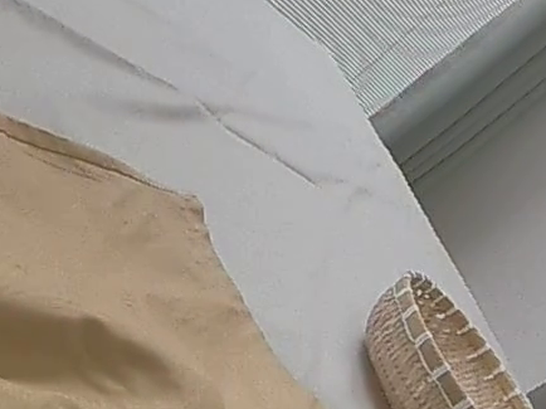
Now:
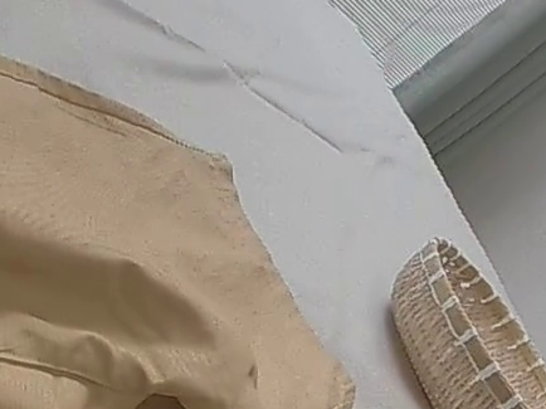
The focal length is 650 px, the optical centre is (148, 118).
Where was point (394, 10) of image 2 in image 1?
[371, 34]
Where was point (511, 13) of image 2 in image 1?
[486, 39]
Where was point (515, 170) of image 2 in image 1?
[493, 194]
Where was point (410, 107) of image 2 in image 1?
[387, 135]
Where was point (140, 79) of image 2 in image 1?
[110, 121]
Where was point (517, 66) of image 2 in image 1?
[493, 91]
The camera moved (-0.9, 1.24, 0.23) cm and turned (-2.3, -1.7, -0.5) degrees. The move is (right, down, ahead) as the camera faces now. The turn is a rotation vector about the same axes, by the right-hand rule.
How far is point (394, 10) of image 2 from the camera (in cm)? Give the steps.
Same point in image 1: (371, 34)
Lens distortion: too large to triangulate
Depth by eye ≈ 166.0 cm
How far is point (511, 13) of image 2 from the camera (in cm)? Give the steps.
Same point in image 1: (486, 39)
Lens distortion: too large to triangulate
Depth by eye ≈ 164.4 cm
